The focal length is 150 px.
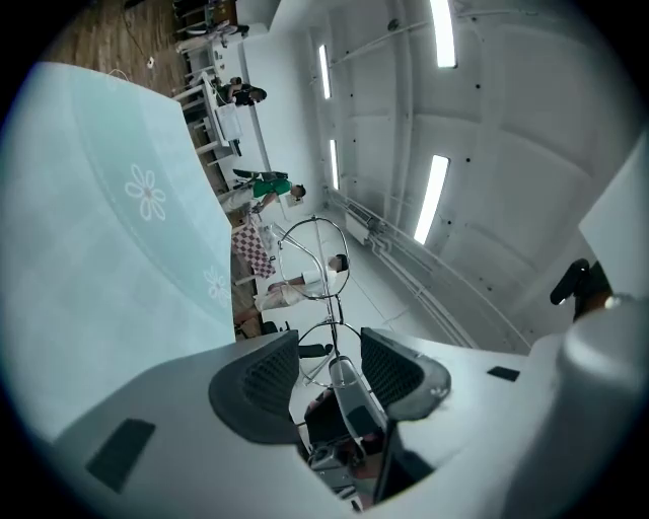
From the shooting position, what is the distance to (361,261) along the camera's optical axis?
11.634 ft

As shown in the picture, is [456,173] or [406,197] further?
[406,197]

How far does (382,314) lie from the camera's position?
259.5cm

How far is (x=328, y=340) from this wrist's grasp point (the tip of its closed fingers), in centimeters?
255.8

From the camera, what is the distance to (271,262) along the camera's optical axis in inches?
90.52

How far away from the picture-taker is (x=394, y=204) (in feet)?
9.912

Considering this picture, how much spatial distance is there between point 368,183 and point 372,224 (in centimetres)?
110.3

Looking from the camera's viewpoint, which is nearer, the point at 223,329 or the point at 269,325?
the point at 223,329

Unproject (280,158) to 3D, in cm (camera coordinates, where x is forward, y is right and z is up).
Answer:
(380.9, -134.8, 278.9)

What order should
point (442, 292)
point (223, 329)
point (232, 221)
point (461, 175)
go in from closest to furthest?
point (223, 329) < point (461, 175) < point (442, 292) < point (232, 221)

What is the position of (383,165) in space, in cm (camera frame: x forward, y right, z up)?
(288.7, 119.2, 195.0)

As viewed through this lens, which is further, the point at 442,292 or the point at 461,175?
the point at 442,292

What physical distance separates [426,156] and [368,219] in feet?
5.516

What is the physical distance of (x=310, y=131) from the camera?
3.667 m

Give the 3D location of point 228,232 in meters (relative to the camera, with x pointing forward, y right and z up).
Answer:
(0.793, -0.576, 0.140)

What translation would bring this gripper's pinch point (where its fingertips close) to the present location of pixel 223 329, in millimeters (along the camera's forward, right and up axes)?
(271, -320, -166)

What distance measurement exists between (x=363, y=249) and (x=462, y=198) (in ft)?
7.923

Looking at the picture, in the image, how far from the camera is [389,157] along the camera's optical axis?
2456 mm

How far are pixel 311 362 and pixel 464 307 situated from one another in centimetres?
279.0

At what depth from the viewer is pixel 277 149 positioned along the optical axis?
11.910ft

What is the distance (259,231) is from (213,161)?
2.561m

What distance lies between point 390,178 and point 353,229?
5.059ft

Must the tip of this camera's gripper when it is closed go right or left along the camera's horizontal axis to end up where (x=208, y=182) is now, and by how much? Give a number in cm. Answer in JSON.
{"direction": "left", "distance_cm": 65.4}

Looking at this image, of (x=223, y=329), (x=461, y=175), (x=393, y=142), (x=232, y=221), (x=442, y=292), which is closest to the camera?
(x=223, y=329)

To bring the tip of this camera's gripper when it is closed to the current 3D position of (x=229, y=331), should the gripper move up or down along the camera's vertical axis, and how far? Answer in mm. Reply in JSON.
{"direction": "down", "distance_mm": 185}

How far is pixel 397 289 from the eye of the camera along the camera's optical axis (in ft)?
9.654

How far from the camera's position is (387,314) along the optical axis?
258.4 cm
